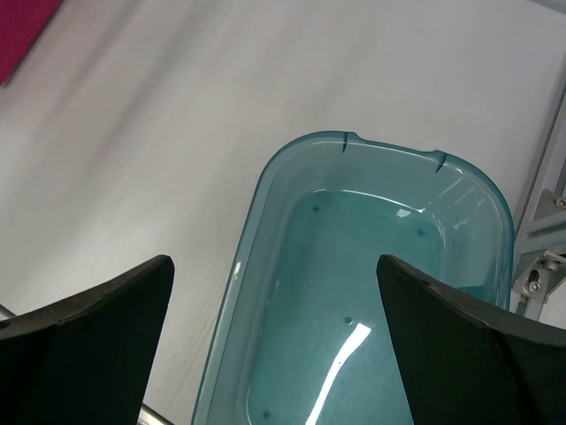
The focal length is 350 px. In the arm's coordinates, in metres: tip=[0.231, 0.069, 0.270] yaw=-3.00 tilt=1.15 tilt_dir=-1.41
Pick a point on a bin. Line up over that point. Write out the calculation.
Bin: pixel (495, 208)
Going straight down, the gripper lands at: (284, 295)
Gap right in the picture ≈ 0.206 m
Gap up in the picture ≈ 0.079 m
Picture right, in the arm's axes = (cos(yaw), sin(yaw)) = (cos(-3.00), sin(-3.00)) = (-0.990, -0.141)
Picture up, in the arm's axes = (-sin(yaw), cos(yaw)) = (0.141, -0.990)
Move = gap right × picture right + gap up × picture up = 0.206 × (-0.990, -0.141) + 0.079 × (0.141, -0.990) = (-0.193, -0.107) m
New position = tip + move = (0.231, 0.069) + (-0.193, -0.107) = (0.038, -0.038) m
Length of the move = √((-0.193)² + (-0.107)²) = 0.221 m
Lined up to begin with (within 0.02 m)? 0.221 ≥ 0.02, so no
